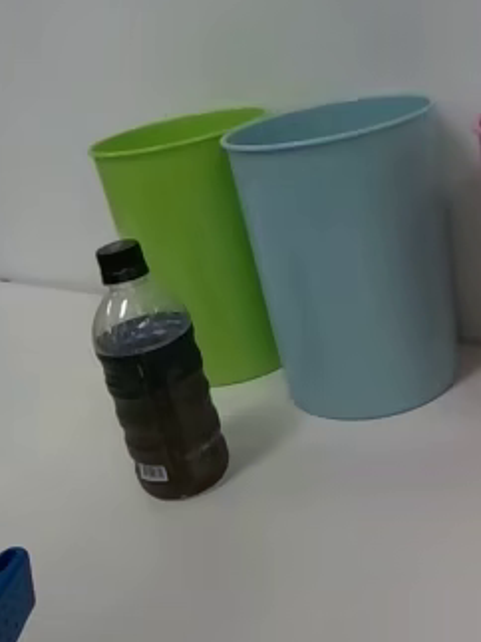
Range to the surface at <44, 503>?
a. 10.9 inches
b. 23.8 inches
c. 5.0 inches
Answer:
b
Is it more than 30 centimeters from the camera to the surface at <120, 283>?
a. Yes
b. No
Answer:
a
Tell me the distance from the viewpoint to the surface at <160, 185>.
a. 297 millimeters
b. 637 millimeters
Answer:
b
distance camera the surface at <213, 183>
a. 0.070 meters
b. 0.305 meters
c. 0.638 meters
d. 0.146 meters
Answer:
c
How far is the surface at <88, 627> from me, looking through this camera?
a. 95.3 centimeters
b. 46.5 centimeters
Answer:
b
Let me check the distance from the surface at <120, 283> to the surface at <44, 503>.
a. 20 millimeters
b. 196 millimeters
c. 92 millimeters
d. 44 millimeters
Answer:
b
